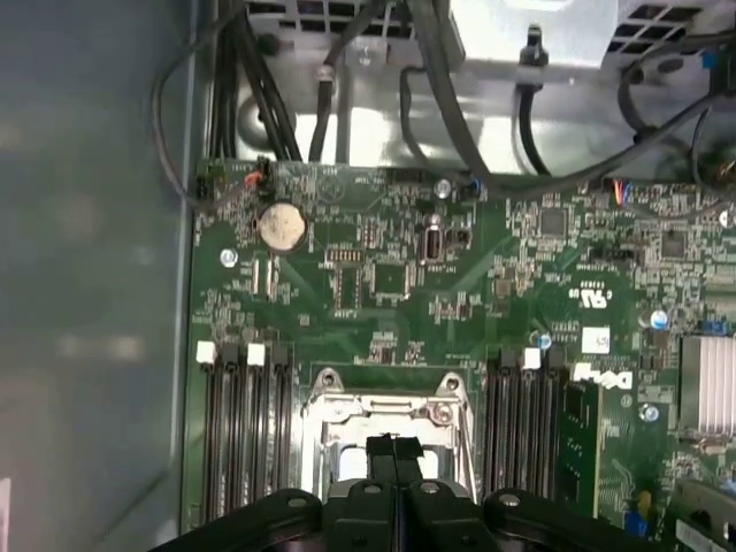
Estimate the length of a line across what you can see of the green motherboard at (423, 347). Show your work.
Physical size: about 22.9 cm
Opposite edges: (189, 344), (691, 351)
Size in the image = sqrt((691 - 189)^2 + (351 - 344)^2) = 502 px
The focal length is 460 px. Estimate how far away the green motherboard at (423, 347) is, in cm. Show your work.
Depth = focal length * physical size / size in the image = 460 * 22.9 / 502 = 21.0 cm
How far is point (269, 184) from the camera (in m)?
0.203
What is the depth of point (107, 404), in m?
0.141
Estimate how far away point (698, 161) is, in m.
0.212
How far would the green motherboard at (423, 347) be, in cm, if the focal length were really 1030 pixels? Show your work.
Depth = focal length * physical size / size in the image = 1030 * 22.9 / 502 = 47.0 cm
